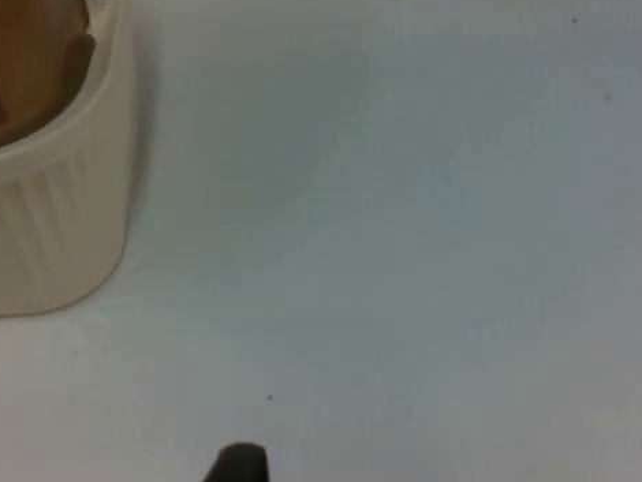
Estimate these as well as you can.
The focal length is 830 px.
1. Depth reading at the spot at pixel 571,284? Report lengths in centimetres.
That's 48.4 cm.
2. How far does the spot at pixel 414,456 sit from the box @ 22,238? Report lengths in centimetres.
roughly 22.3 cm
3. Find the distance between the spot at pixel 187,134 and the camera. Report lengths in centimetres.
The depth is 57.2 cm.
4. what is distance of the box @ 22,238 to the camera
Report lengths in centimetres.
Depth: 41.6 cm.
